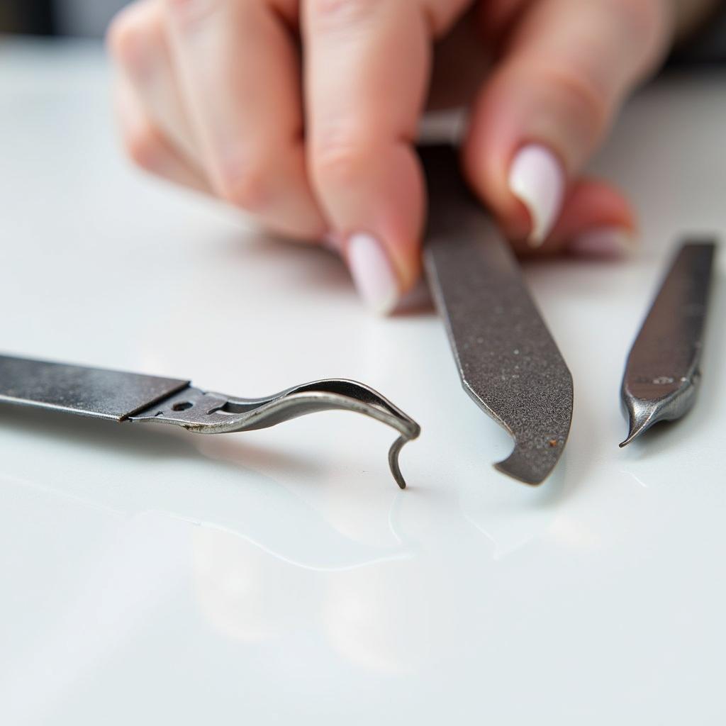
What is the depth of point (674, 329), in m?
0.219
